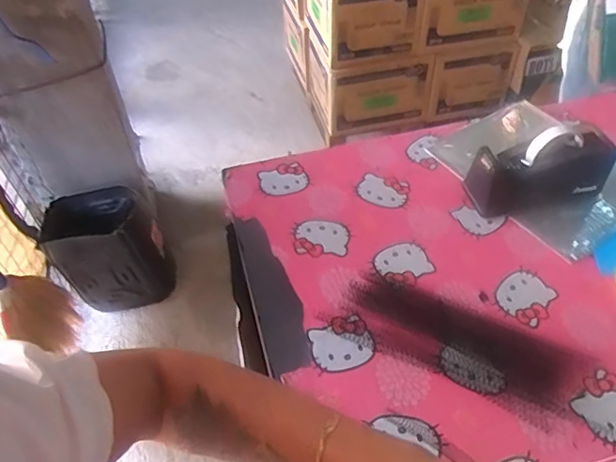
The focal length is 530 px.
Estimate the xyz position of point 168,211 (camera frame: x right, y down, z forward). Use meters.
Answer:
(-0.498, -0.069, 1.935)

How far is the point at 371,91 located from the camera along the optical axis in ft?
7.171

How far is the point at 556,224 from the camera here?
80.1 centimetres

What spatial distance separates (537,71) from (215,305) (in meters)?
1.643

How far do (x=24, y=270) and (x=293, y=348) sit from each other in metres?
1.086

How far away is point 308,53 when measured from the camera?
2450 millimetres

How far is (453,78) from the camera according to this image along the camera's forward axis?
2.227 m

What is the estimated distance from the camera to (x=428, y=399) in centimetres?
61.2

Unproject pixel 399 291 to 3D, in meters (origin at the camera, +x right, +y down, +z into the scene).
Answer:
(0.125, 0.082, 0.722)

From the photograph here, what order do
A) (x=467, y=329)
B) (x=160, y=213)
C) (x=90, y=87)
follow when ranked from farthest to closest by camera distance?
1. (x=160, y=213)
2. (x=90, y=87)
3. (x=467, y=329)

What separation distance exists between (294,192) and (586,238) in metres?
0.452

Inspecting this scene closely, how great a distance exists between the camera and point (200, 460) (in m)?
1.430

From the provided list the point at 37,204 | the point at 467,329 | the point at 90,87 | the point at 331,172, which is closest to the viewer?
the point at 467,329

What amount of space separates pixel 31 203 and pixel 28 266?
271 millimetres

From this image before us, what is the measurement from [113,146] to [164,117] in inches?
38.85

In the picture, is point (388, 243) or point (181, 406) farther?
point (388, 243)

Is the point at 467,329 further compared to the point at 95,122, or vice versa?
the point at 95,122

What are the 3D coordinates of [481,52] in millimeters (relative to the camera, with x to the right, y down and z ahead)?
(711, -734, 2166)

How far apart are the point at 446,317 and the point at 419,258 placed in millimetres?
106

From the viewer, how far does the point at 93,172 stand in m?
1.673

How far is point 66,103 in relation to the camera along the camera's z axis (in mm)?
1482

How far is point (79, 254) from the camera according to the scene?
1.574 metres
